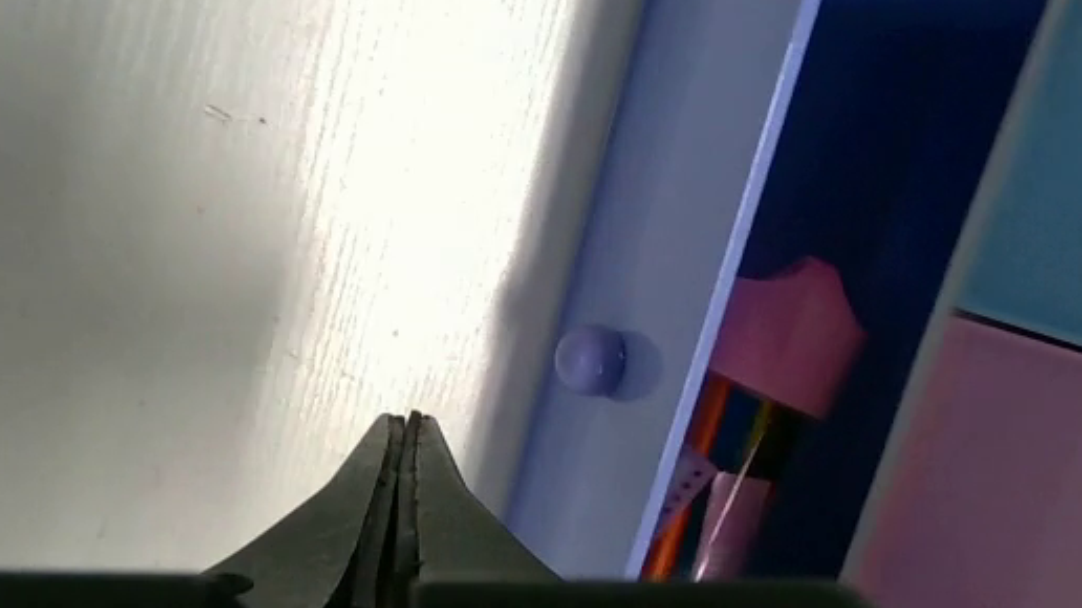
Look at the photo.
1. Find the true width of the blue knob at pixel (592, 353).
1.9 cm
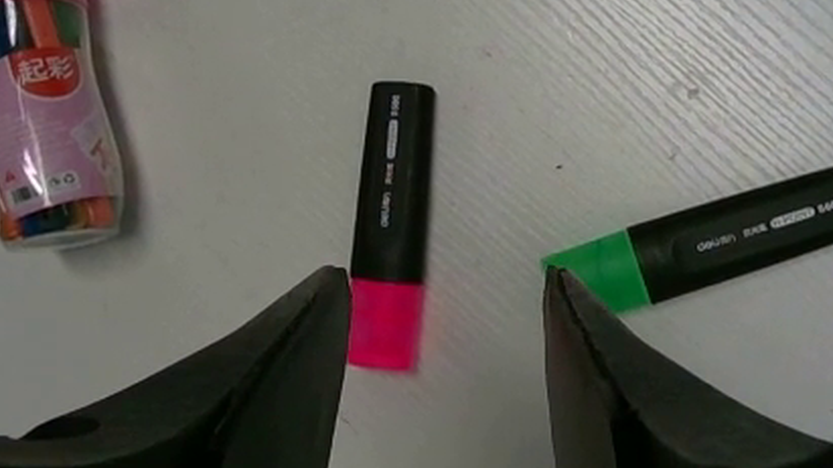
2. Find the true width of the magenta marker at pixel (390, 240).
2.5 cm
